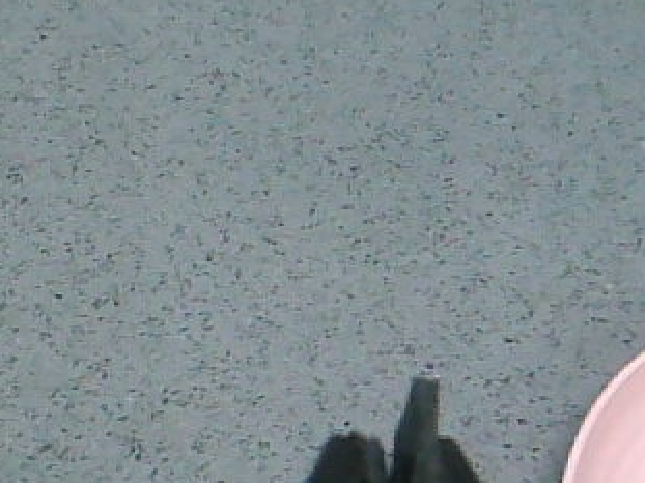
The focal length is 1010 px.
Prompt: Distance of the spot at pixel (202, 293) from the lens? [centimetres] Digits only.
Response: 38.2

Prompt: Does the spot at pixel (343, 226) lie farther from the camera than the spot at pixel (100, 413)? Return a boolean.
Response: true

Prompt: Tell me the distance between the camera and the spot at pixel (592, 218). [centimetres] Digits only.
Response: 40.8

